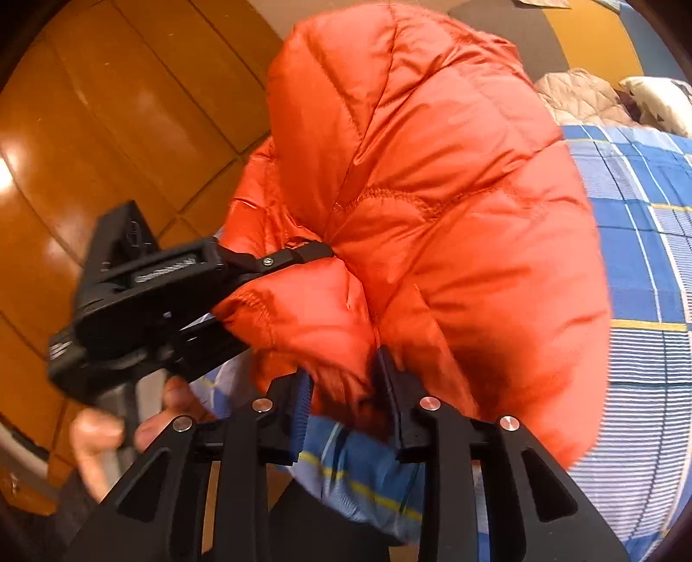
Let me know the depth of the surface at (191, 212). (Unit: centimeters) About 84.7 cm
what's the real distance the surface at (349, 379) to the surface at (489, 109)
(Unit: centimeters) About 13.4 cm
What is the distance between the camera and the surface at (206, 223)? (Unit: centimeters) About 89.4 cm
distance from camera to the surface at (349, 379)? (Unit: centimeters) About 10.9 cm
